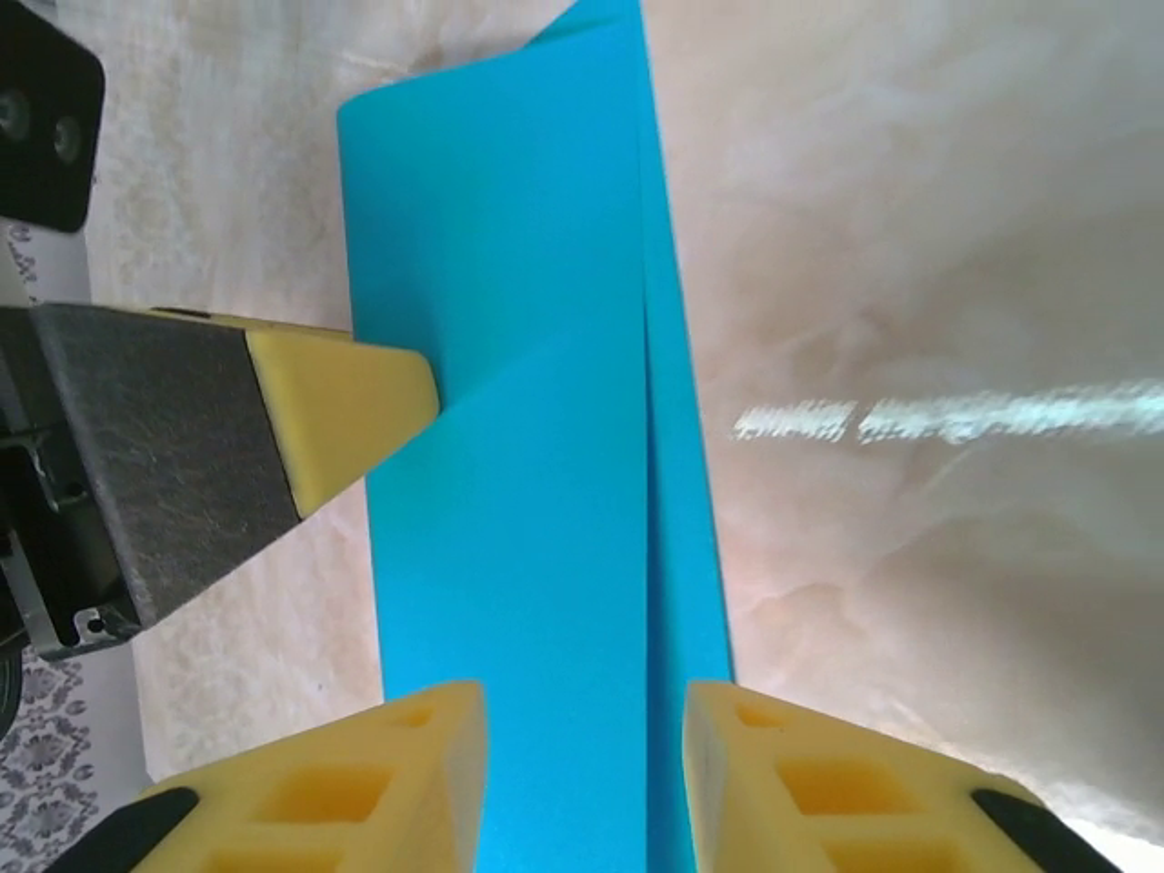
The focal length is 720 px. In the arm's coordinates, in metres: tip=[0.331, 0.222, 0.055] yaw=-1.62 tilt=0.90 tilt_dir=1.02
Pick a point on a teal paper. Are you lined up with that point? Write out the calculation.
Teal paper: at (542, 541)
Going straight down, the gripper lands at: (784, 634)
Error right in the image ~ -0.058 m
Error up in the image ~ 0.009 m
Image right, in the arm's axes = (cos(yaw), sin(yaw)) = (cos(-1.62), sin(-1.62)) = (-0.049, -0.999)
Image up, in the arm's axes = (-sin(yaw), cos(yaw)) = (0.999, -0.049)
Move = error right * image right + error up * image up = -0.058 * (-0.049, -0.999) + 0.009 * (0.999, -0.049) = (0.012, 0.058) m
Goal = tip + move = (0.331, 0.222) + (0.012, 0.058) = (0.343, 0.280) m
Distance to move = sqrt(0.012**2 + 0.058**2) = 0.059 m
Lined up (within 0.02 m)? 0.059 >= 0.02, so no
